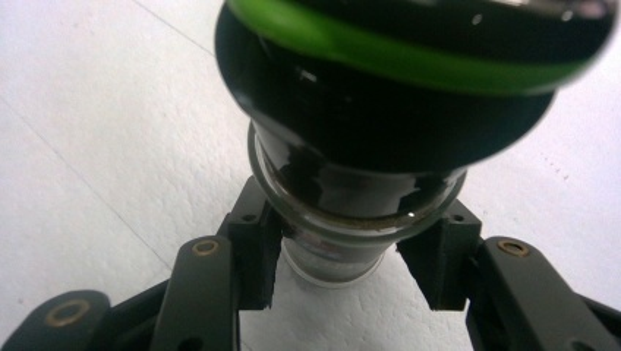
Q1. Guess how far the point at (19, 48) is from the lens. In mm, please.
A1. 179 mm

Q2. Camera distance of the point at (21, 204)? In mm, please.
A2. 141 mm

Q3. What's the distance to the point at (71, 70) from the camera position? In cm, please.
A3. 17.3 cm

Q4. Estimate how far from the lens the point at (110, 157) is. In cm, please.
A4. 15.2 cm

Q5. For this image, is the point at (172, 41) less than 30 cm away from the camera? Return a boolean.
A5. true

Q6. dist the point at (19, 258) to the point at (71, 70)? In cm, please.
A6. 10.2 cm

